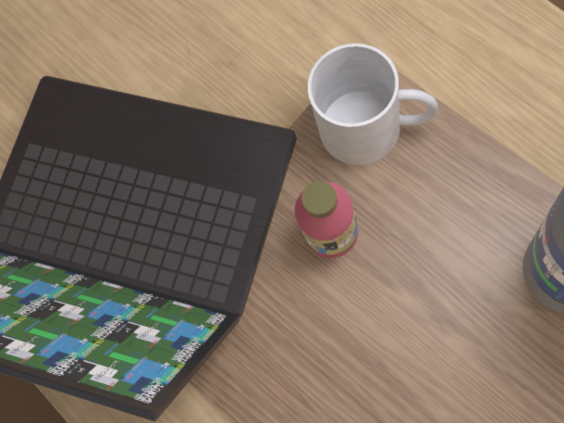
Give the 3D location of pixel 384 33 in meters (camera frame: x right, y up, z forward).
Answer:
(0.110, 0.191, 0.815)

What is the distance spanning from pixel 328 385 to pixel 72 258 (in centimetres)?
29.2

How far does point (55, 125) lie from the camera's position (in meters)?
0.830

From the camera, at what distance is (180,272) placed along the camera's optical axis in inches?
29.80

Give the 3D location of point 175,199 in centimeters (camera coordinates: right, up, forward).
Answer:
(-11.0, 1.2, 78.0)

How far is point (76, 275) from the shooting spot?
2.501ft

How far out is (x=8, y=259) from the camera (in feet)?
2.539

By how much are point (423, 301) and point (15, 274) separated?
399mm

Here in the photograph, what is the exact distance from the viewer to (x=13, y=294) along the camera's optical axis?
70.6 centimetres

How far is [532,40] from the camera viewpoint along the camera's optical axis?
2.575ft

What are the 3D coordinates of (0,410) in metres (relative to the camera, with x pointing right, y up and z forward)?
(-0.491, -0.347, 1.321)

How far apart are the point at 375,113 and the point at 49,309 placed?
0.374m

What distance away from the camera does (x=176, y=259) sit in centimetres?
76.1

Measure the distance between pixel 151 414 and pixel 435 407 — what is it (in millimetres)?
271

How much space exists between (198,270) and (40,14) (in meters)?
0.377

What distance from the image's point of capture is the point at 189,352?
0.655 metres

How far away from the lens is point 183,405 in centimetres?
73.2

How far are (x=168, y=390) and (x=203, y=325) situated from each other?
0.113m
